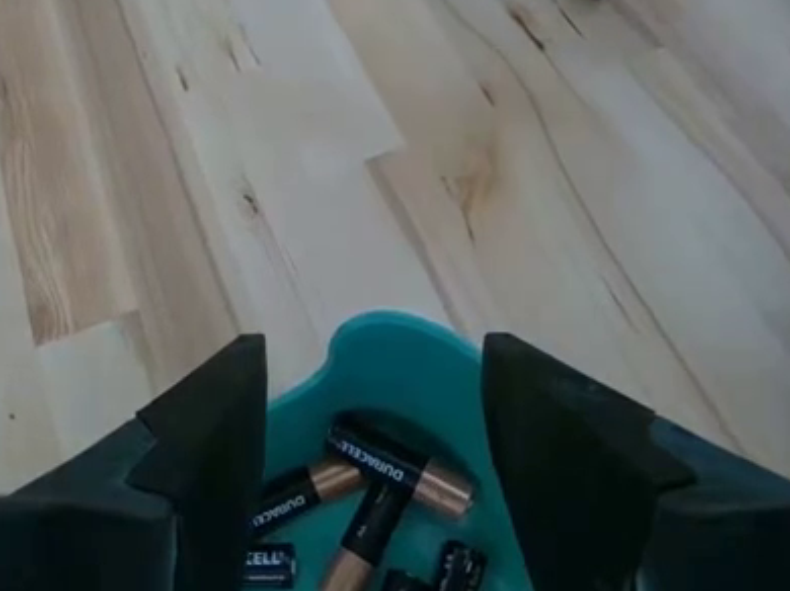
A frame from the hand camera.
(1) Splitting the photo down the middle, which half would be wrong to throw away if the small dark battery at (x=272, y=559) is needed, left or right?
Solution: left
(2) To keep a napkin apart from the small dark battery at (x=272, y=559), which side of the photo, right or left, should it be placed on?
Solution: right
